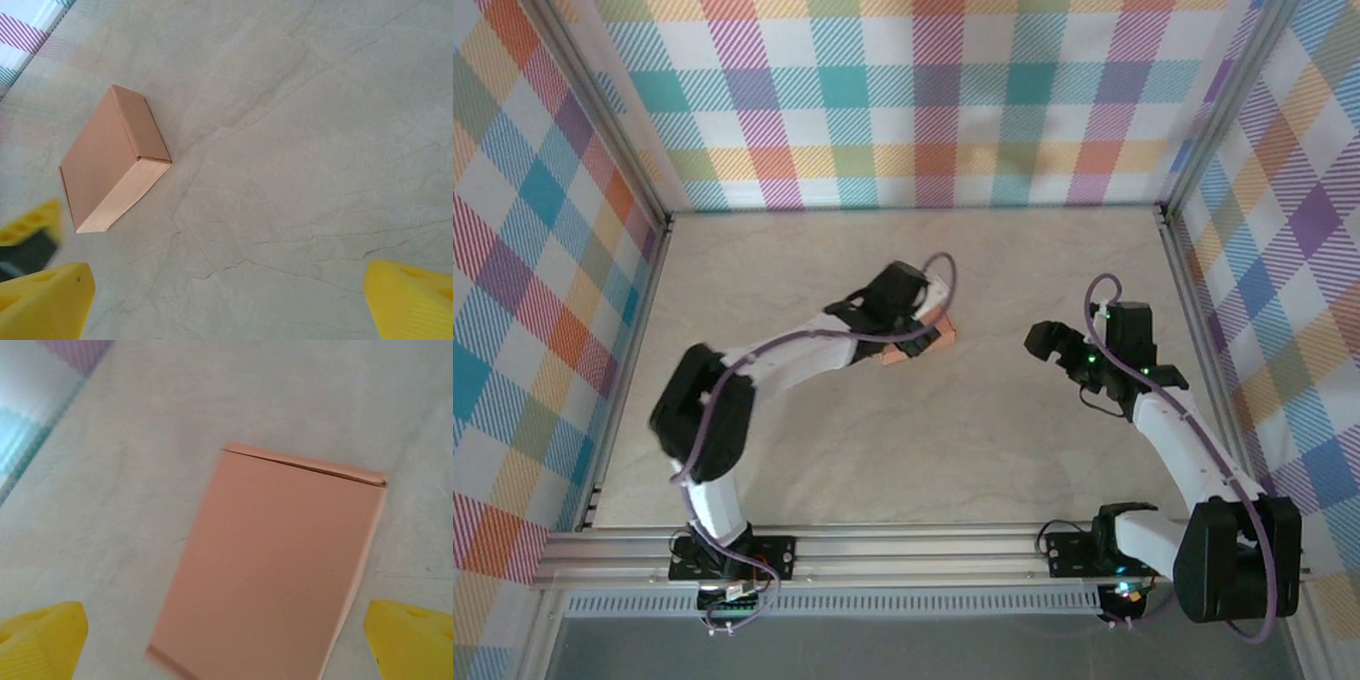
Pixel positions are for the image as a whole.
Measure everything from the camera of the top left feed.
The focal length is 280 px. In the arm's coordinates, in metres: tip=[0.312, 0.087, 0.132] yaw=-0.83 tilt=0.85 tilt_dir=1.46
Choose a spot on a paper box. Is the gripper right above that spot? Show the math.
Paper box: pixel (113, 163)
Going straight down, the gripper lands at: (335, 241)
Gap right in the picture: about -0.204 m
Gap up in the picture: about 0.072 m
Picture right, in the arm's axes = (cos(yaw), sin(yaw)) = (cos(-0.83), sin(-0.83)) = (0.675, -0.738)
Picture up, in the arm's axes = (-sin(yaw), cos(yaw)) = (0.738, 0.675)
Move = gap right * picture right + gap up * picture up = -0.204 * (0.675, -0.738) + 0.072 * (0.738, 0.675) = (-0.085, 0.199) m
New position = tip + move = (0.312, 0.087) + (-0.085, 0.199) = (0.227, 0.286) m
Distance to move = sqrt((-0.085)^2 + 0.199^2) = 0.216 m
Lined up (within 0.02 m)? 0.216 >= 0.02, so no
